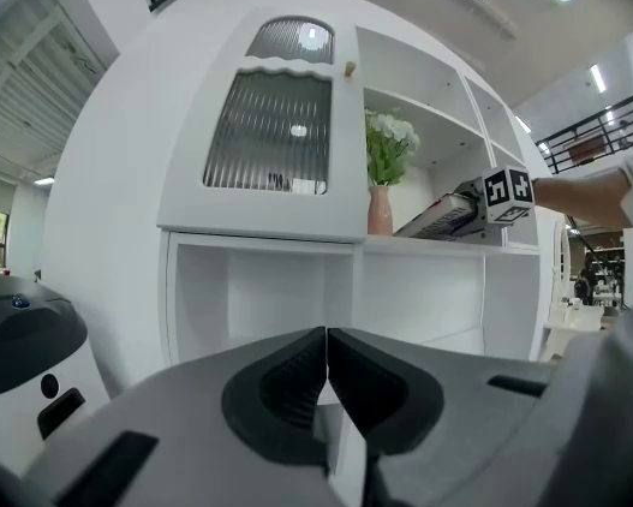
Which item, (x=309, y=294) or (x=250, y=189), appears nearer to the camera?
(x=250, y=189)

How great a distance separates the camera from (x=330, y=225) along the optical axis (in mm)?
239

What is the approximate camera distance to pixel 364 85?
270 millimetres

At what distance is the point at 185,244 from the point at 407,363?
10.94 inches

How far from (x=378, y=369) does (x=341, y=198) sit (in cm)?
21.5

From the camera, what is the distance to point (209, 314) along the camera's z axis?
33.1 centimetres

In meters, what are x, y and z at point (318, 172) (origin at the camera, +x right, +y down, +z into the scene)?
(0.003, -0.115, 0.241)

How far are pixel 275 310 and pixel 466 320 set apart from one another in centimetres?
71.2

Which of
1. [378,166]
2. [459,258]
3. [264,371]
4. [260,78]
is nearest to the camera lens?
[264,371]

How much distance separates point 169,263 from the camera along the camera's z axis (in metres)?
0.216

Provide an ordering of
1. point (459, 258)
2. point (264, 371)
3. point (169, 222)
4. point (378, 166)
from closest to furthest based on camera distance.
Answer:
point (264, 371), point (169, 222), point (378, 166), point (459, 258)

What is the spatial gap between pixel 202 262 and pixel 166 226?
10.6cm

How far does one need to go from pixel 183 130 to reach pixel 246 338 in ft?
1.555

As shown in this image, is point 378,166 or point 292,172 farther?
point 378,166

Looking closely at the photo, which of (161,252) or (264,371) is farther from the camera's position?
(161,252)

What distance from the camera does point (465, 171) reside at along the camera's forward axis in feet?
1.344

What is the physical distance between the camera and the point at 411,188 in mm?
538

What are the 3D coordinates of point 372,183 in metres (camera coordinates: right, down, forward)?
(0.129, -0.160, 0.383)

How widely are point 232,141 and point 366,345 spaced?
0.972 feet

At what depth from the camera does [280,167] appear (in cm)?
23.6

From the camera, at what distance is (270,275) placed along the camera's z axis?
0.458 meters

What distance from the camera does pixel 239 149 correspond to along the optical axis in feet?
0.752

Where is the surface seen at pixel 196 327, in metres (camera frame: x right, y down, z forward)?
(-0.207, 0.130, 0.273)
